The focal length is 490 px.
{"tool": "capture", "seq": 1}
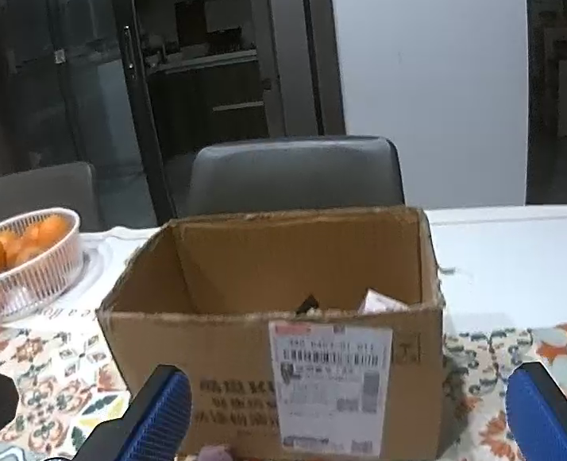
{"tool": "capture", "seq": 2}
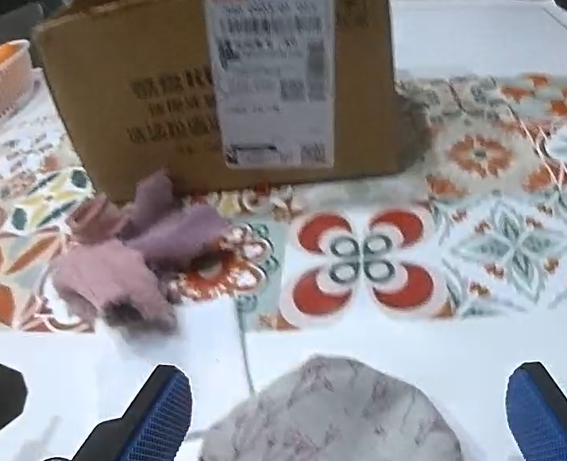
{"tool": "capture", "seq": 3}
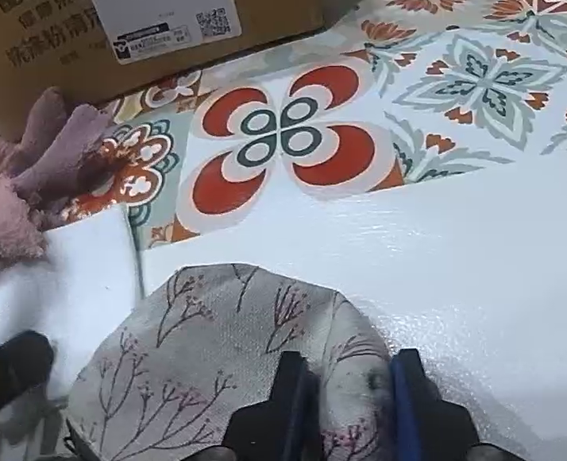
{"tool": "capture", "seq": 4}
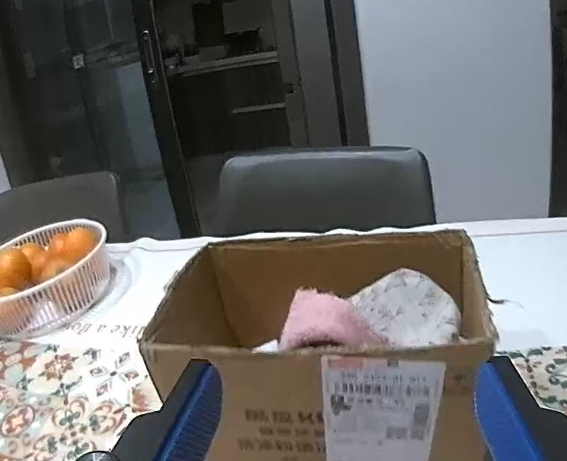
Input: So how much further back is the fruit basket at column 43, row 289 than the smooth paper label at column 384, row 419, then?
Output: Something like 31 cm.
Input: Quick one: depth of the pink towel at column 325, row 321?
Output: Estimated at 32 cm.
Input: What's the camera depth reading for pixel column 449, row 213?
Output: Looks like 156 cm.
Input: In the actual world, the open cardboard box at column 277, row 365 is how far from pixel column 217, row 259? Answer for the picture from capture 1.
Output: Somewhere around 17 cm.
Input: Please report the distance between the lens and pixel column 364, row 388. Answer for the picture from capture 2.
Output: Roughly 19 cm from the viewpoint.
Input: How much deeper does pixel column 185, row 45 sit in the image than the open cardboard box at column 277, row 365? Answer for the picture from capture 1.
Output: Depth difference is 337 cm.
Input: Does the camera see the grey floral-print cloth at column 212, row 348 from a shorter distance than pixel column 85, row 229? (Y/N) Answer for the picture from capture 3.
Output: Y
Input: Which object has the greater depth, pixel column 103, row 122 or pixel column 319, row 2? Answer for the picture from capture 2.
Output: Pixel column 103, row 122, it's more distant.
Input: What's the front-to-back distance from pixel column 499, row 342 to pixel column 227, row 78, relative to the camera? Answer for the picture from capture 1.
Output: Pixel column 227, row 78 is 301 cm farther back.
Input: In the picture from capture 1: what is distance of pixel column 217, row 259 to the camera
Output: The depth is 45 cm.
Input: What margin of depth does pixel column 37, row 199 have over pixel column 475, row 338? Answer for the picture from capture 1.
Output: 48 cm.
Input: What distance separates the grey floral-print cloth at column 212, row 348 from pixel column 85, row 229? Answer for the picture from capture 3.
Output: Best guess: 10 cm.
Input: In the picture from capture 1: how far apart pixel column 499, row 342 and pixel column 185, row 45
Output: Somewhere around 373 cm.
